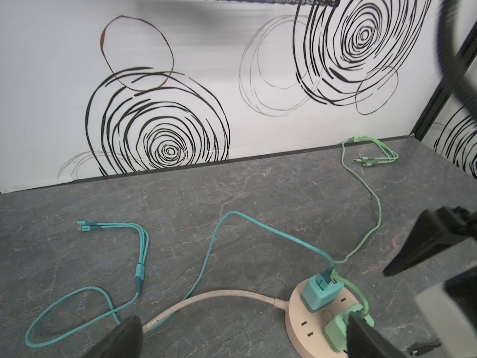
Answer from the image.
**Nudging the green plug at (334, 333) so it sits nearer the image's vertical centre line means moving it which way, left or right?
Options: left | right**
left

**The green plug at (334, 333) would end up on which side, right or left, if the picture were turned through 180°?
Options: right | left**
left

